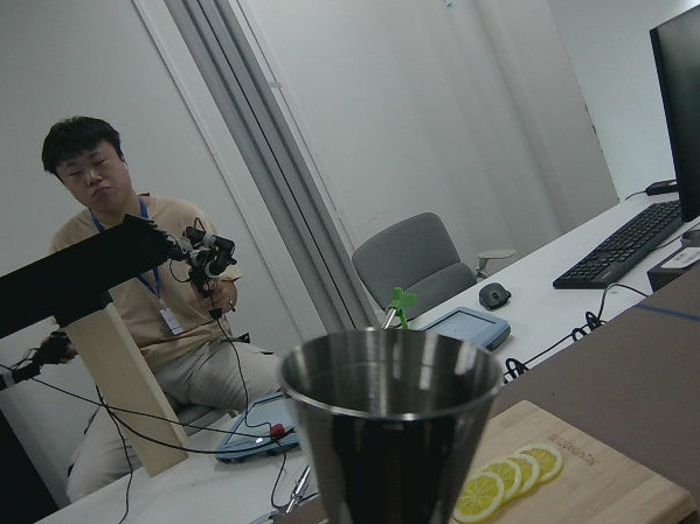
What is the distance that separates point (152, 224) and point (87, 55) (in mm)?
1521

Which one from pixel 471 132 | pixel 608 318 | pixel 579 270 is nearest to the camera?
pixel 608 318

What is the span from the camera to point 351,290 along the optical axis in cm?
65.4

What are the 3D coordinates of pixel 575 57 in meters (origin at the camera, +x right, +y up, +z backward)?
(0.909, 0.825, -2.201)

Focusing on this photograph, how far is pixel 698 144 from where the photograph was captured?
2.961 ft

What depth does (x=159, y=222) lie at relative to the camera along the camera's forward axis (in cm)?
175.0

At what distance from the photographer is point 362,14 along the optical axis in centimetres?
265.7

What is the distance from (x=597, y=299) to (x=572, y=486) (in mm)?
693

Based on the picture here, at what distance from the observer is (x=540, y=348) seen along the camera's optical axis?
1026 millimetres

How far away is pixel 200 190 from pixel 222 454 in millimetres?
1603

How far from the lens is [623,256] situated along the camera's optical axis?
121.7cm

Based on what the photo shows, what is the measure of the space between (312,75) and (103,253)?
5.672 ft

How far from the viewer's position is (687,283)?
0.80m

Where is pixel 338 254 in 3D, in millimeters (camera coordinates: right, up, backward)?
(-14, 8, -647)

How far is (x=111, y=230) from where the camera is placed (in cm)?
114.8

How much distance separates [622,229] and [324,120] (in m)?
1.61

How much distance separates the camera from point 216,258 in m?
1.26

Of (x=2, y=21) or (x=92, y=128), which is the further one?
(x=2, y=21)

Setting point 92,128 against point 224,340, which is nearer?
point 92,128

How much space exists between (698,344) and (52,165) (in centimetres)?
153.9

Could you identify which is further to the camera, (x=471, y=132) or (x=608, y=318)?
(x=471, y=132)

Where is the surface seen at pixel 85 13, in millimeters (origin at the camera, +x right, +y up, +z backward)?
(-1122, 1058, -2294)

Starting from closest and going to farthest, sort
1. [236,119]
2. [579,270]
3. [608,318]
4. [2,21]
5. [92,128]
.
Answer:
1. [236,119]
2. [608,318]
3. [579,270]
4. [92,128]
5. [2,21]
